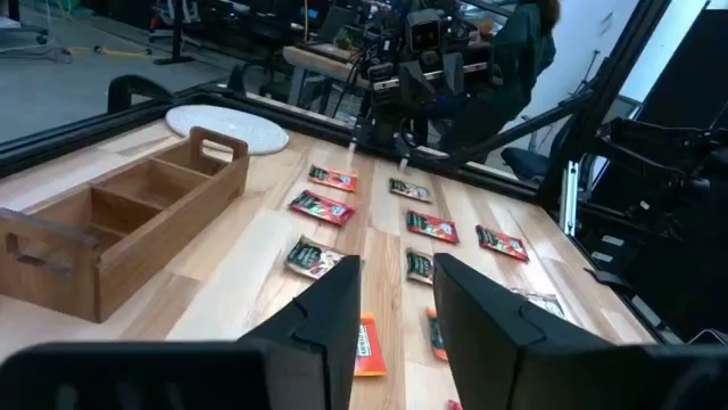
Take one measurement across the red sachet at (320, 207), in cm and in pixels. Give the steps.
Actual size ≈ 7.3 cm
Endpoints: (296, 198), (348, 217)
Size in the image = √((348 - 296)² + (217 - 198)²) = 55 px
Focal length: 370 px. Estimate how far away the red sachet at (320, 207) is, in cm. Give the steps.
Distance = focal length · actual size / size in the image = 370 · 7.3 / 55 = 49.1 cm
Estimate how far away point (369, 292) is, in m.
0.362
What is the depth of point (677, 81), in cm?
234.1
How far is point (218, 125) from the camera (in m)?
0.620
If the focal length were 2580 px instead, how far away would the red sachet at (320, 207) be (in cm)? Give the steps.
Distance = focal length · actual size / size in the image = 2580 · 7.3 / 55 = 342.4 cm
